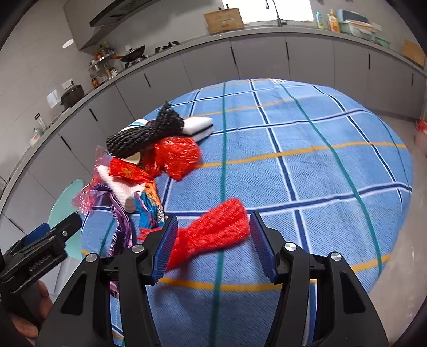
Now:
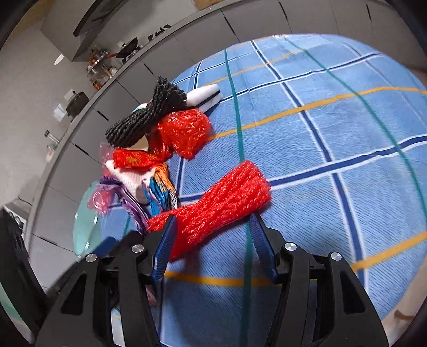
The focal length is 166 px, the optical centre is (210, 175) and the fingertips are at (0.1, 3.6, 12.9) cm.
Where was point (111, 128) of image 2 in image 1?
[113, 137]
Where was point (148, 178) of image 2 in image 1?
[140, 192]
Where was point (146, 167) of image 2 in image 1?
[137, 181]
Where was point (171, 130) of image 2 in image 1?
[167, 152]
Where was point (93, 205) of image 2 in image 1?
[79, 203]
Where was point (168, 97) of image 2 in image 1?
[171, 122]
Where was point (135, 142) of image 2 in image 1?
[131, 155]
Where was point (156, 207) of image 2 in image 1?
[145, 217]
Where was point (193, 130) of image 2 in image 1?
[186, 156]
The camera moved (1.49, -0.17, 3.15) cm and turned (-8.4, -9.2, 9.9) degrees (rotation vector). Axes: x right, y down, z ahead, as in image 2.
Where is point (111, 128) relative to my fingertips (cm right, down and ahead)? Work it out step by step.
Same point in image 1: (113, 137)
Lens distortion: noticeable, but triangulation still works here
Corrected for the turn = (113, 137) rotated by (8.4, 9.2, -9.9) degrees = (136, 129)
Shift in x = 136 - 111 = 25 px
Pixels from centre = 136 - 210 = -74 px
Depth = (focal length * move right - pixels from centre * move ahead) / shift = (166 * 1.49 - (-74) * 3.15) / 25 = (247.34 - (-233.1)) / 25 = 480.44 / 25 = 19.2 cm
Right of the camera: about -13.7 cm
Down from the camera: about -6.6 cm
From the fingertips = (right, down, depth) - fingertips = (-13.7, -6.6, 19.2) - (0.1, 3.6, 12.9) = (-13.8, -10.2, 6.3) cm
Is that point where the fingertips would close? no
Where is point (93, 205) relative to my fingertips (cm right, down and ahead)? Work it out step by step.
Same point in image 1: (79, 203)
Lens distortion: too large to triangulate
Depth: about 22.7 cm
Right of the camera: about -20.0 cm
Down from the camera: about 5.0 cm
From the fingertips = (right, down, depth) - fingertips = (-20.0, 5.0, 22.7) - (0.1, 3.6, 12.9) = (-20.1, 1.4, 9.8) cm
Is that point where the fingertips would close? no
